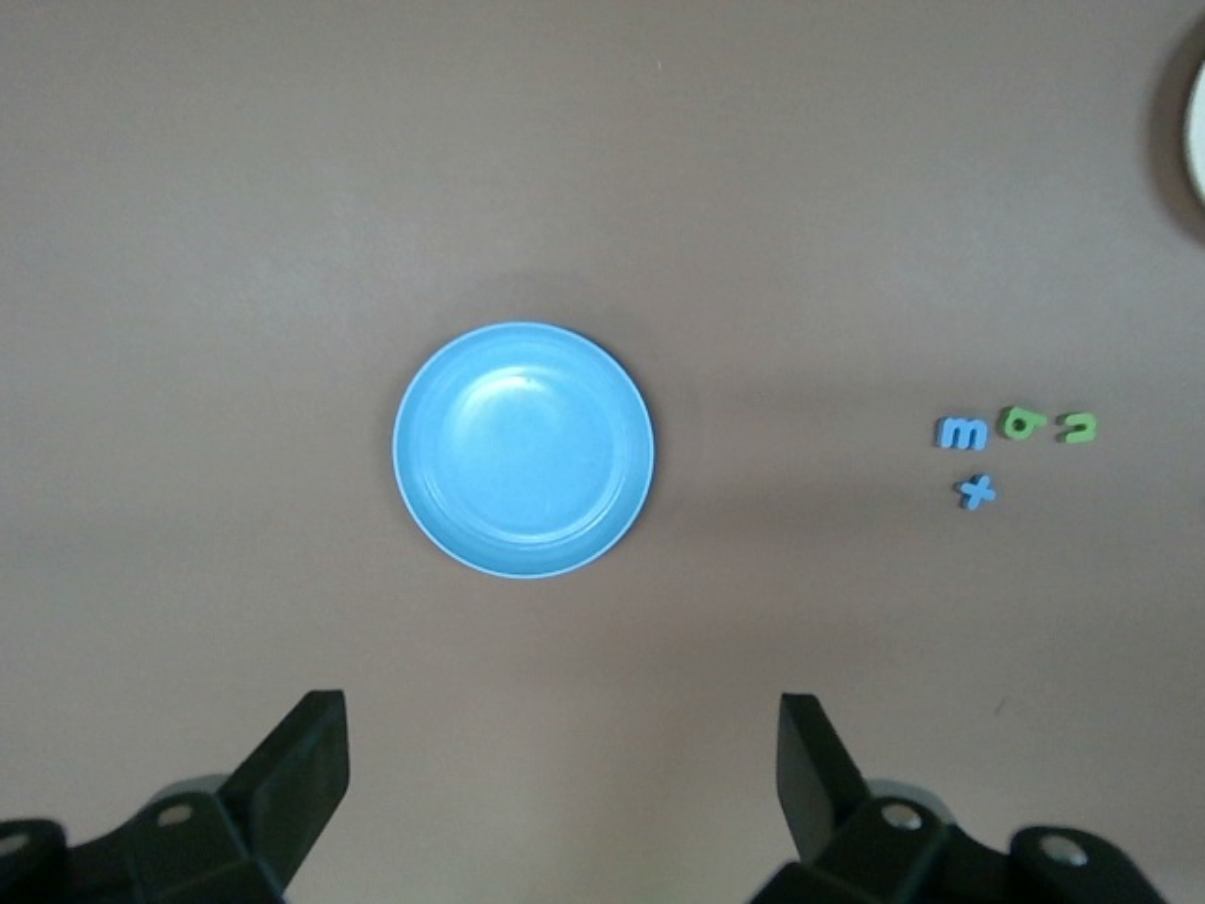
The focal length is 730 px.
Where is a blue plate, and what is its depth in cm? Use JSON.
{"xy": [520, 432], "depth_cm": 57.9}
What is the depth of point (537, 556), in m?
0.587
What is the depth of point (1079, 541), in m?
0.610
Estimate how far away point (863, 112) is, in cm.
54.4
